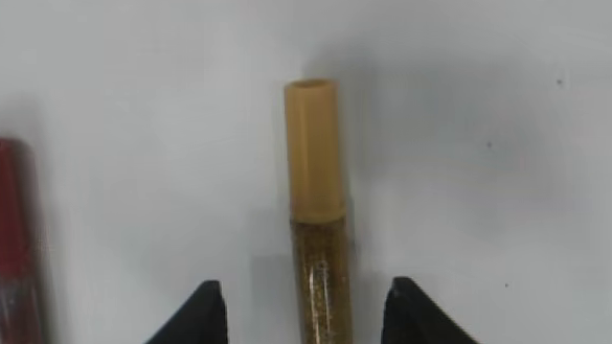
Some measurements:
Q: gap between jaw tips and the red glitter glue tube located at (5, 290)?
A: 0.083 m
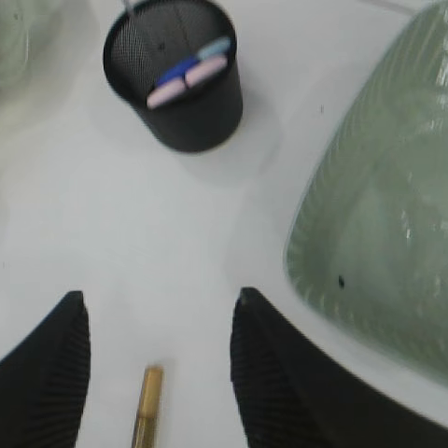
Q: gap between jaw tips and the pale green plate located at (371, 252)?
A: 0.251 m
